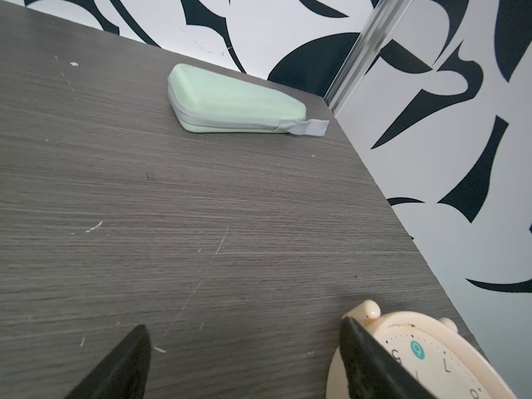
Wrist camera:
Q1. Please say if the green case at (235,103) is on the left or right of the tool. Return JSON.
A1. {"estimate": "left"}

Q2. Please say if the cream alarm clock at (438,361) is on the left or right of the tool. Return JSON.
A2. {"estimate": "right"}

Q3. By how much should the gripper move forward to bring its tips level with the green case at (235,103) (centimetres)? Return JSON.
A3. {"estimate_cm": 20.3}

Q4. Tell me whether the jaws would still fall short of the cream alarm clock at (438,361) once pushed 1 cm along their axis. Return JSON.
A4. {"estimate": true}

